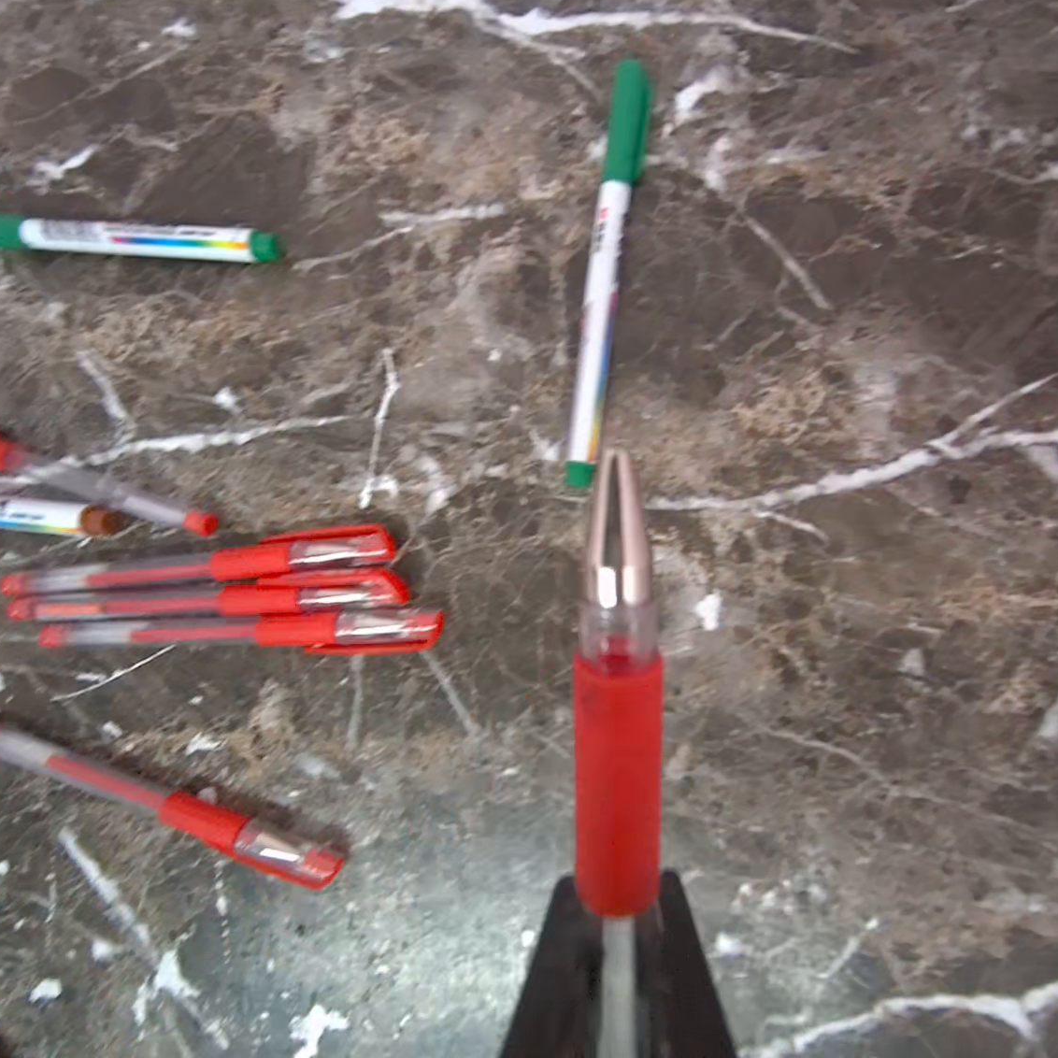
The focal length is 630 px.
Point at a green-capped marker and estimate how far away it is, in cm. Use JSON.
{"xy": [630, 109], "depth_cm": 22.2}
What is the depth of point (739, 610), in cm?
21.3
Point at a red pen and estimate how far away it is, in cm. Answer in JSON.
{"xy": [244, 837], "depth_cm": 21.4}
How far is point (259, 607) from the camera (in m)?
0.220
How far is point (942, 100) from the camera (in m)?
0.222
